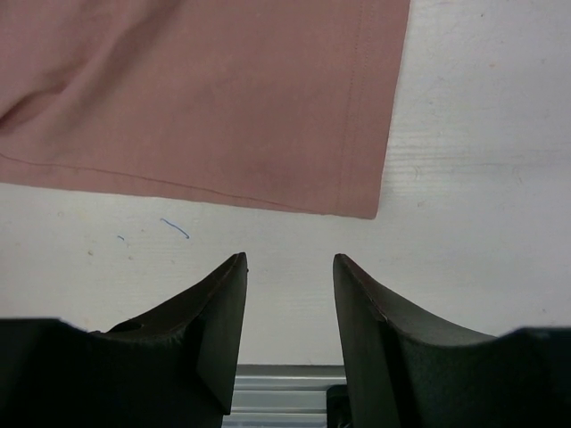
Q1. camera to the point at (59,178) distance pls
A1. Approx. 0.241 m.

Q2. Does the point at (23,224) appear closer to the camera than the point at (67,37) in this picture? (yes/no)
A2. No.

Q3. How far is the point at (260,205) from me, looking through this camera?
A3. Approx. 0.242 m.

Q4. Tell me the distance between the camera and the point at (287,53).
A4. Approx. 0.201 m.

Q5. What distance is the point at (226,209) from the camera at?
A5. Approx. 0.245 m.

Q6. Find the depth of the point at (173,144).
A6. Approx. 0.227 m.

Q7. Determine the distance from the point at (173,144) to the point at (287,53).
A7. Approx. 0.092 m.

